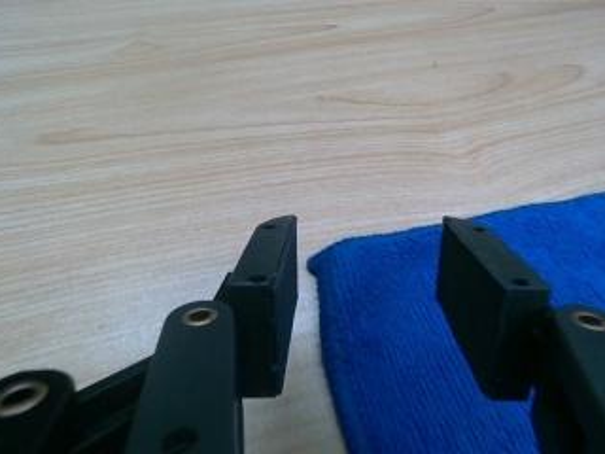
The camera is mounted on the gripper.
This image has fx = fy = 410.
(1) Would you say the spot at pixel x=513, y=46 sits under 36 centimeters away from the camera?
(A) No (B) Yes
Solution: (B) Yes
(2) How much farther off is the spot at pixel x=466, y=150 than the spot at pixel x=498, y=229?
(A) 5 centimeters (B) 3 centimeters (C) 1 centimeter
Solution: (B) 3 centimeters
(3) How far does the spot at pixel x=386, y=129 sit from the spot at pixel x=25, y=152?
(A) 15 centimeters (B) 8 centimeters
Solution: (A) 15 centimeters
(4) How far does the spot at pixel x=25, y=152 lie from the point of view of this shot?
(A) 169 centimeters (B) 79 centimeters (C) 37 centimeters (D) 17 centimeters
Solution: (D) 17 centimeters
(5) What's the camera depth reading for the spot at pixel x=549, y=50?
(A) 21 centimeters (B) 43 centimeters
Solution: (A) 21 centimeters
